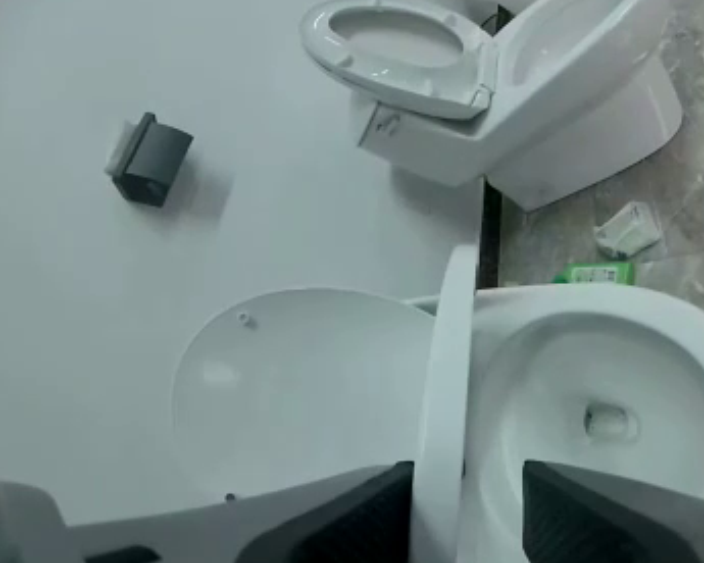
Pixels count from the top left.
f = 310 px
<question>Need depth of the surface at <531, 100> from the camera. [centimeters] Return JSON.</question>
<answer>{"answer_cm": 49.1}</answer>
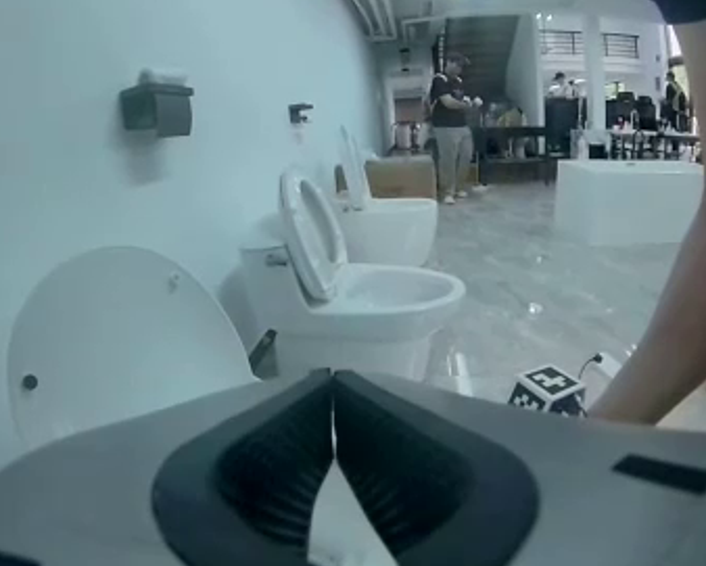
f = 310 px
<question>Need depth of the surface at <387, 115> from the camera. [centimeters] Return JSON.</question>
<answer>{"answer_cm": 394.9}</answer>
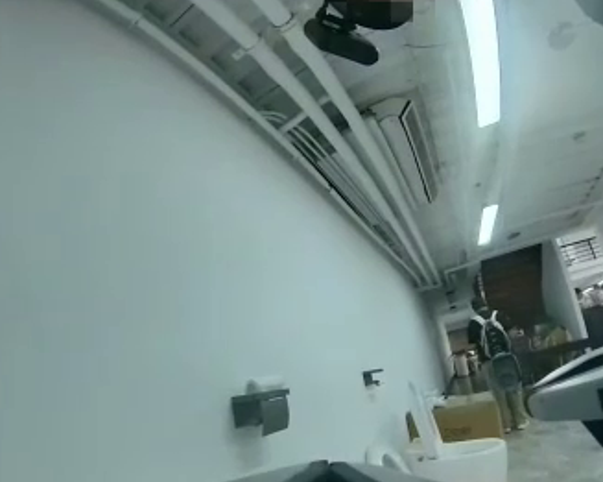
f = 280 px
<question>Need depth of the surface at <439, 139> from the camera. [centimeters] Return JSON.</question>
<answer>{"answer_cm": 262.8}</answer>
